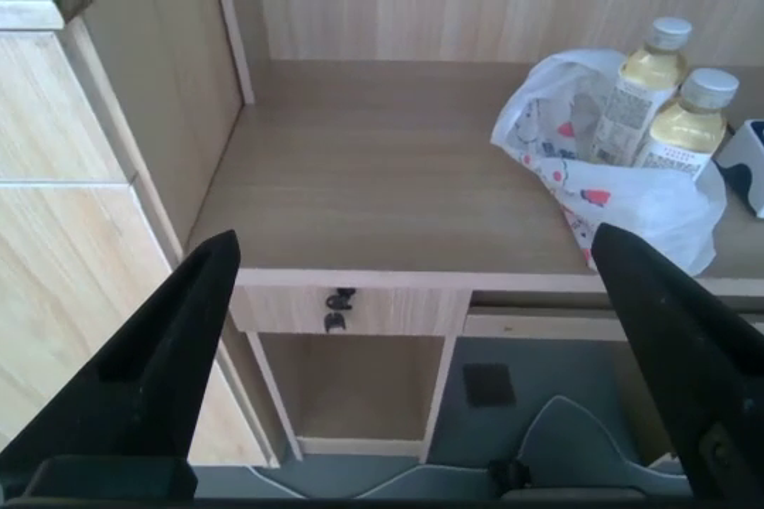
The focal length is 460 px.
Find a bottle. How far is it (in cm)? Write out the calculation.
Location: (686, 133)
Opposite edges: (660, 109), (721, 139)
Size in the image = √((721 - 660)² + (139 - 109)²) = 68 px
Real size ≈ 5.9 cm
Distance from the camera = focal length · real size / size in the image = 460 · 5.9 / 68 = 39.9 cm
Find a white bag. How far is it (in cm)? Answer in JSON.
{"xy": [668, 207], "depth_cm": 41.8}
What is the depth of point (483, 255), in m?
0.487
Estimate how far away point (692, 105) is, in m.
0.409
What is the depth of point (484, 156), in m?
0.596
